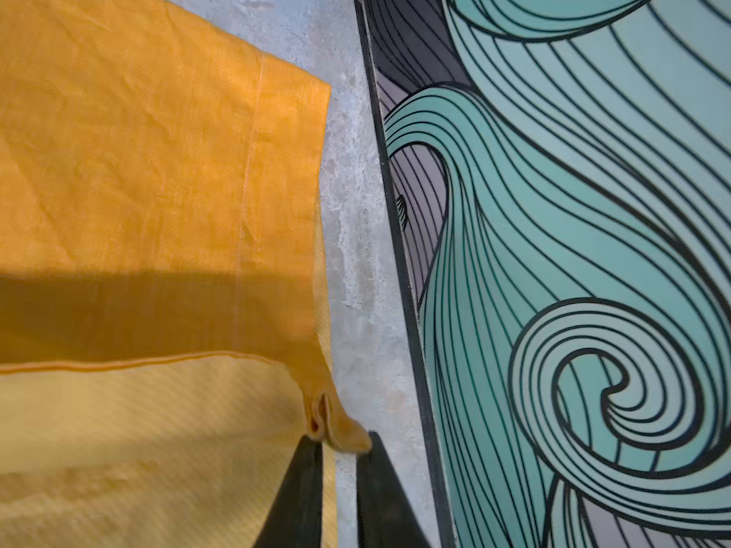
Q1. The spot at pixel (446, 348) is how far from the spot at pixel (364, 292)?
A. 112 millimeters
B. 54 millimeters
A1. A.

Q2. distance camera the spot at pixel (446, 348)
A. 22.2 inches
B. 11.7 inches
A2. B.

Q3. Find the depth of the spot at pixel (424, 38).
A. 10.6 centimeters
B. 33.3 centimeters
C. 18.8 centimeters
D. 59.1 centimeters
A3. B.

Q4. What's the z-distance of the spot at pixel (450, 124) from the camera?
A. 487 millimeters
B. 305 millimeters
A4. B.

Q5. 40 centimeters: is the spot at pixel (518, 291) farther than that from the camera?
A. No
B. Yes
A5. A.

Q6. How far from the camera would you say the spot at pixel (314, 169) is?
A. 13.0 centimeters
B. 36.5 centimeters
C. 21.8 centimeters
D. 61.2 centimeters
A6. C.

